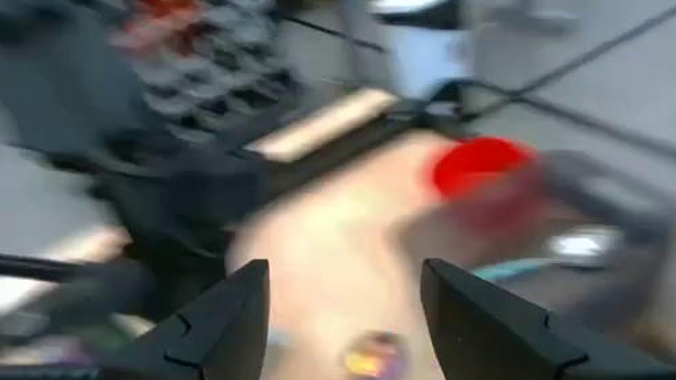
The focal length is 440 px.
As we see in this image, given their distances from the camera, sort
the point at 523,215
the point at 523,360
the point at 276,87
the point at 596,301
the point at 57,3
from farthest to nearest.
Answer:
the point at 276,87 → the point at 523,215 → the point at 596,301 → the point at 57,3 → the point at 523,360

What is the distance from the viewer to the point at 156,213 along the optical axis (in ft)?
0.823

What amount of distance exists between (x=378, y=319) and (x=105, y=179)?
0.937ft

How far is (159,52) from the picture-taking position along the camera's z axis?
1961mm

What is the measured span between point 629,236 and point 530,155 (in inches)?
4.65

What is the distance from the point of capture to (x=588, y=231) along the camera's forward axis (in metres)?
0.426

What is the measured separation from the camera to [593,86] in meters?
2.128

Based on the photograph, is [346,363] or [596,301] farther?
[346,363]

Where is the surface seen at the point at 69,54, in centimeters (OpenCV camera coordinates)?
(-14.1, -7.1, 22.0)

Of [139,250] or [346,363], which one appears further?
[346,363]

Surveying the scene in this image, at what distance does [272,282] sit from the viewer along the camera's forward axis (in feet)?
1.657

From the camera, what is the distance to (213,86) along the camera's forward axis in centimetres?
211.3

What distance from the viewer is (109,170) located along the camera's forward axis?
0.242 m

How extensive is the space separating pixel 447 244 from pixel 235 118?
194.7 centimetres

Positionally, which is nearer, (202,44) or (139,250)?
(139,250)

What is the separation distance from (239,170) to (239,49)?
2.017 metres

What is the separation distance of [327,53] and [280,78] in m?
1.260

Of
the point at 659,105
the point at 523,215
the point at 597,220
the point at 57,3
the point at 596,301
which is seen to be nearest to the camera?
the point at 57,3

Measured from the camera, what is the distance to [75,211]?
246.6 cm

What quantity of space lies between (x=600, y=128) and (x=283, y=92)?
1.442 meters

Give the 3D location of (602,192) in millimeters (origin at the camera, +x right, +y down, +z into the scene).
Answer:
(240, 2, 418)

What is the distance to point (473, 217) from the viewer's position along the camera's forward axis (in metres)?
0.445

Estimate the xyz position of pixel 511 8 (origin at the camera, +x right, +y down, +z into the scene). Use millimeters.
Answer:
(1153, -1216, 3062)
